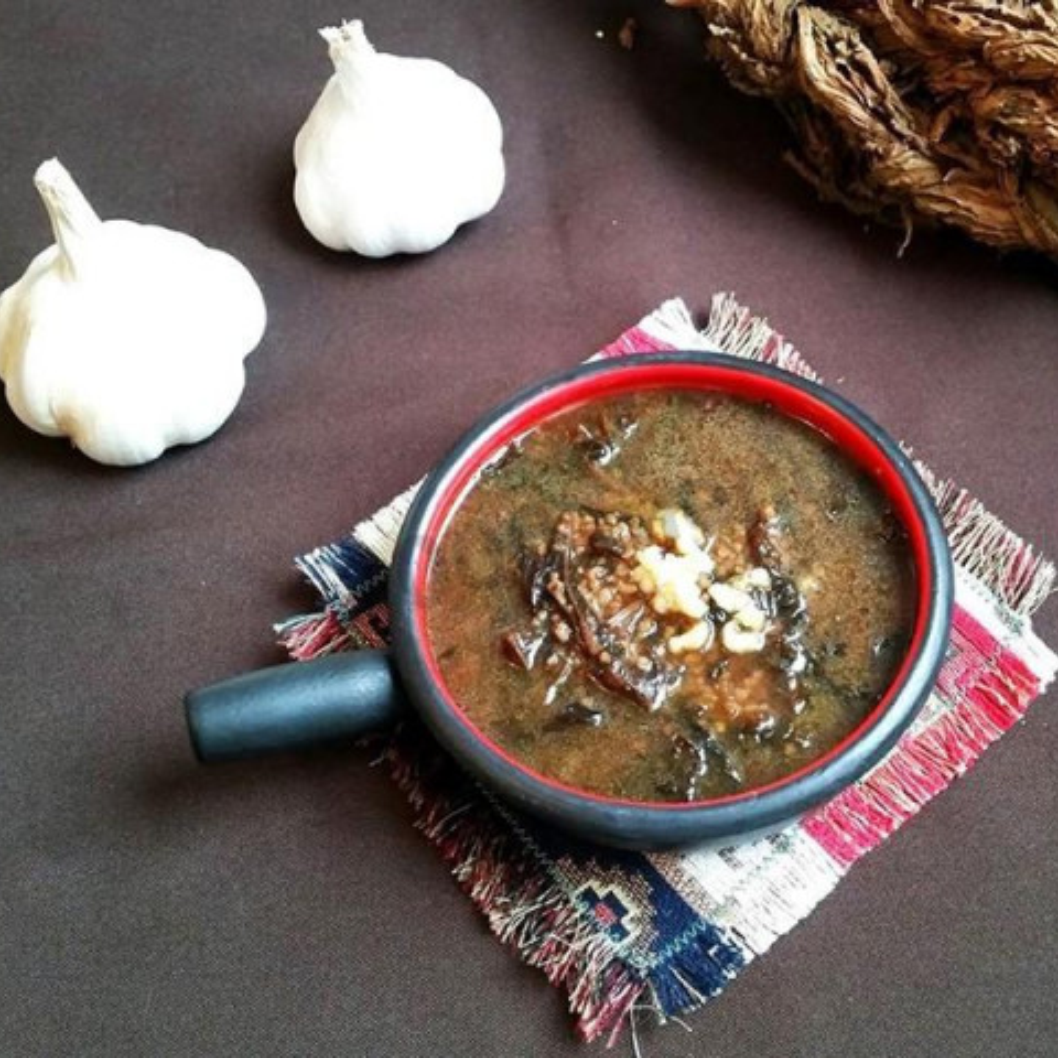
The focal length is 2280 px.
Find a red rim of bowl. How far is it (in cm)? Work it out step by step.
Pixel: (679, 378)
Opposite edges: (406, 532), (935, 514)
Span in the image = √((935 − 406)² + (532 − 514)²) = 529 px
Actual span ≈ 12.0 cm
Depth = focal length × actual span ÷ span in the image = 2280 × 12.0 ÷ 529 = 51.7 cm
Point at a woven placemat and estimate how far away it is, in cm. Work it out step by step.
Pixel: (735, 884)
Opposite edges: (450, 865), (1052, 580)
Span in the image = √((1052 − 450)² + (865 − 580)²) = 666 px
Actual span ≈ 14.8 cm
Depth = focal length × actual span ÷ span in the image = 2280 × 14.8 ÷ 666 = 50.7 cm
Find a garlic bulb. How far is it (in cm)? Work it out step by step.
Pixel: (122, 331)
Opposite edges: (29, 265), (232, 408)
Span in the image = √((232 − 29)² + (408 − 265)²) = 248 px
Actual span ≈ 6.0 cm
Depth = focal length × actual span ÷ span in the image = 2280 × 6.0 ÷ 248 = 55.2 cm
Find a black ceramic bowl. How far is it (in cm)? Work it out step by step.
Pixel: (424, 691)
Opposite edges: (192, 730), (940, 538)
Span in the image = √((940 − 192)² + (730 − 538)²) = 772 px
Actual span ≈ 16.3 cm
Depth = focal length × actual span ÷ span in the image = 2280 × 16.3 ÷ 772 = 48.1 cm
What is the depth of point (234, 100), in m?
0.645
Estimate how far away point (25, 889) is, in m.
0.517
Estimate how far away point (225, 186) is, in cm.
62.7
